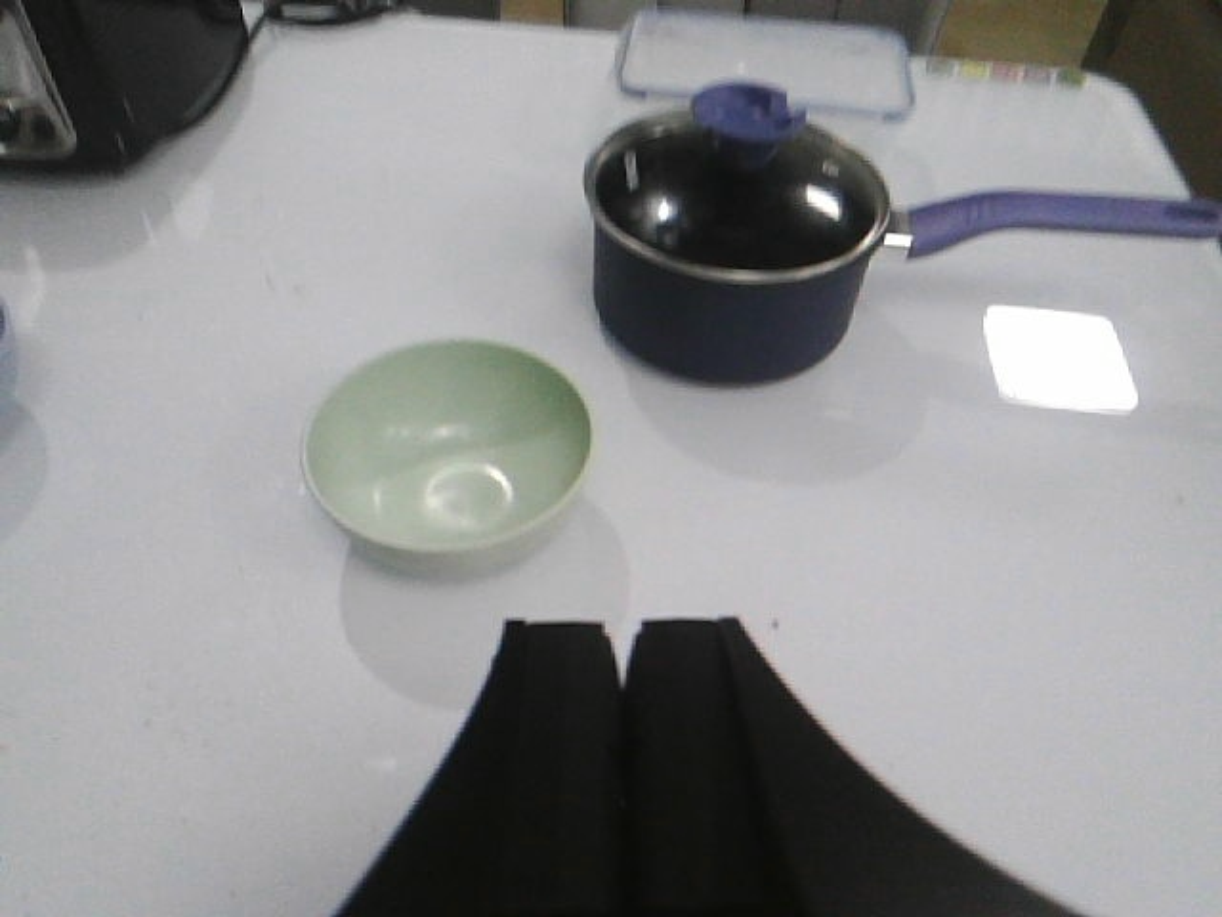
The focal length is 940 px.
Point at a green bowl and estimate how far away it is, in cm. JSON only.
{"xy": [447, 453], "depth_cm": 50.4}
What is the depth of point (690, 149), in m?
0.53
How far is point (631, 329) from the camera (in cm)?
53.6
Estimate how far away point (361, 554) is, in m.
0.46
